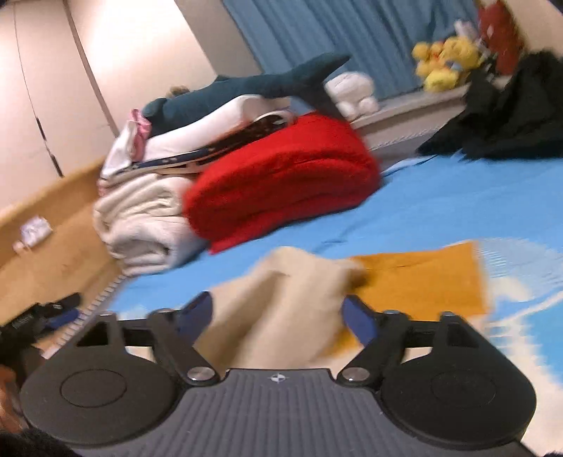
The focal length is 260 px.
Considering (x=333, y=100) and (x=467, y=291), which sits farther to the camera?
(x=333, y=100)

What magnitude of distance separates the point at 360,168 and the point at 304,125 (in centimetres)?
21.4

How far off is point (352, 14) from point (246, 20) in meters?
0.74

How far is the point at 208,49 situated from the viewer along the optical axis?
1058 mm

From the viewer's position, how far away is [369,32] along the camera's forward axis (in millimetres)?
1262

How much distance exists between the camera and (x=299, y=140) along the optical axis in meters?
0.62

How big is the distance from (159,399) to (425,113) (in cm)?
119.0

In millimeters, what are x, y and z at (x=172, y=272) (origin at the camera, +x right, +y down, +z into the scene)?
(-381, 132, 867)

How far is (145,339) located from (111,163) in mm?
1097

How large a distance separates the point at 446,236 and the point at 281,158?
40.7cm

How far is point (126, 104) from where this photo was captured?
125.9 cm

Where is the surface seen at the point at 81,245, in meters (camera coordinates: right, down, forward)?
(-0.932, 0.047, 0.971)

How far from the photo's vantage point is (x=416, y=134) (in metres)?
0.93

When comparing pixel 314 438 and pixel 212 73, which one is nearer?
pixel 314 438

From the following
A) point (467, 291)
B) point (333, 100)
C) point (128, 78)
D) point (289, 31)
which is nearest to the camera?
point (467, 291)

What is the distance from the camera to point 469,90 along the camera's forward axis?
2.042 ft

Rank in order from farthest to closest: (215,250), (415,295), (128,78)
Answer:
(128,78)
(215,250)
(415,295)

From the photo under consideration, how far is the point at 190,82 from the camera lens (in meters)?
1.10

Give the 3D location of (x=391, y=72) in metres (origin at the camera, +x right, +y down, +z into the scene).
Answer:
(0.719, -1.055, 1.359)

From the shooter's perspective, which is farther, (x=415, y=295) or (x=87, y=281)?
(x=87, y=281)

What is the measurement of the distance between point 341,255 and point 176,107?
838 mm

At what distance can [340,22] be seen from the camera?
127.9cm

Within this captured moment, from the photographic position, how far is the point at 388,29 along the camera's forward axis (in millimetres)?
1210
